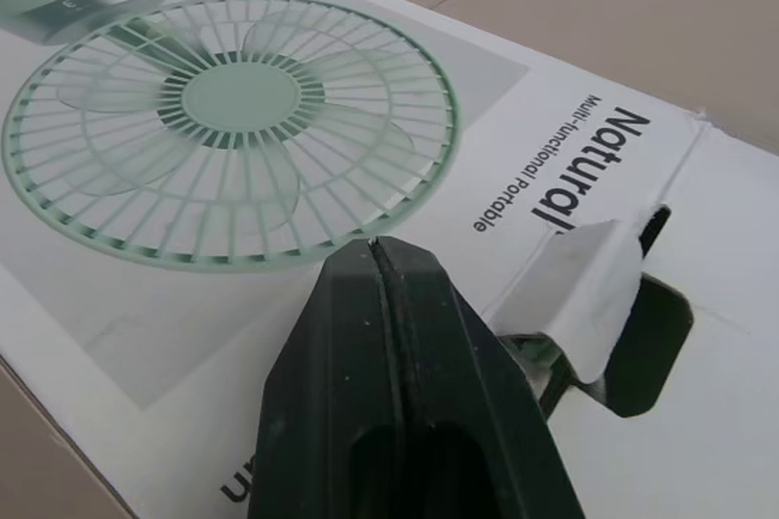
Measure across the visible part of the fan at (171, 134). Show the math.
Actual size ~ 11.3 cm
Edges: (3, 134), (457, 134)
Size in pixels = 457 - 3 = 454 px
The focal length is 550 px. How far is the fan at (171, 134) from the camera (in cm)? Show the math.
Depth = focal length * actual size / size in pixels = 550 * 11.3 / 454 = 13.7 cm
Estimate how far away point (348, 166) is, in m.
0.133
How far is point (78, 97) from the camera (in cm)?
14.6
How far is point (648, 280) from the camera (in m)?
0.113
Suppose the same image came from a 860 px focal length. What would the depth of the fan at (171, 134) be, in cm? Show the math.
Depth = focal length * actual size / size in pixels = 860 * 11.3 / 454 = 21.4 cm
